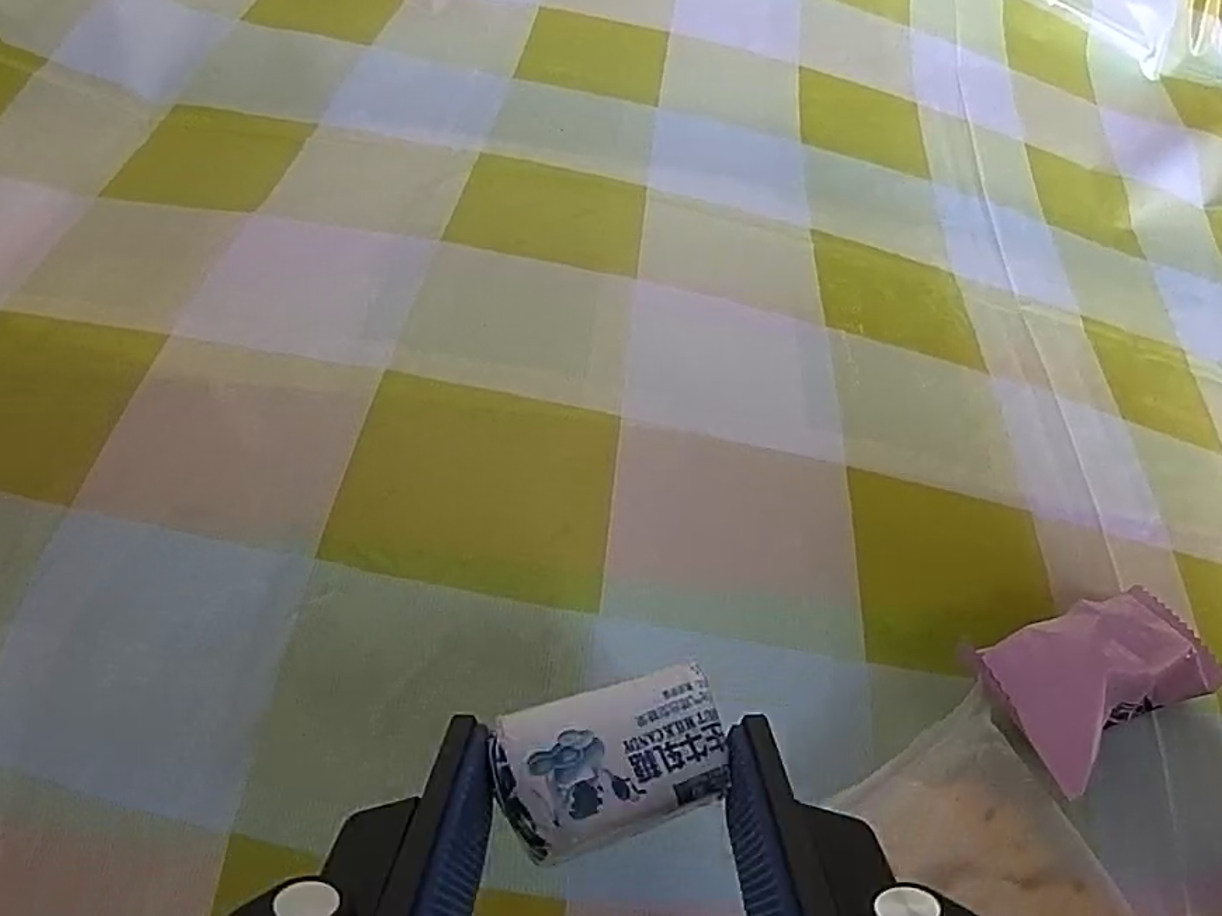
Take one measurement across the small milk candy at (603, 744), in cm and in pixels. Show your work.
Real span ≈ 2.1 cm
Endpoints: (588, 691), (630, 832)
Span in pixels = sqrt((630 - 588)^2 + (832 - 691)^2) = 147 px
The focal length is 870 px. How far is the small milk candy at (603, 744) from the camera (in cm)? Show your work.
Depth = focal length * real span / span in pixels = 870 * 2.1 / 147 = 12.4 cm
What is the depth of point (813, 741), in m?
0.162
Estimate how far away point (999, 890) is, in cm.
13.2
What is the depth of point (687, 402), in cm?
21.2
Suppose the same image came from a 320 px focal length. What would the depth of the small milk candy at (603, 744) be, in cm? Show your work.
Depth = focal length * real span / span in pixels = 320 * 2.1 / 147 = 4.6 cm
